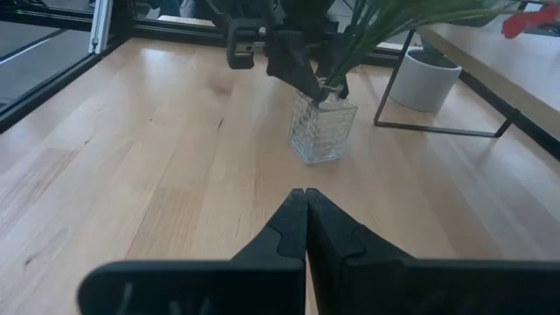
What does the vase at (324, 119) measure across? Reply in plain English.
Somewhere near 67 mm.
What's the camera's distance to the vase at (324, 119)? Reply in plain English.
299 mm from the camera.
